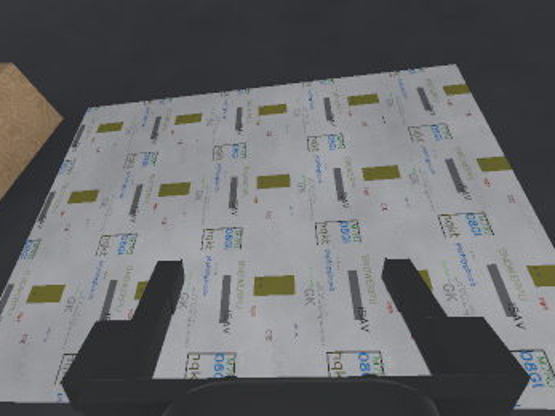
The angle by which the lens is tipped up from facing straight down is 31°.
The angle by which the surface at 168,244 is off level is 0°.
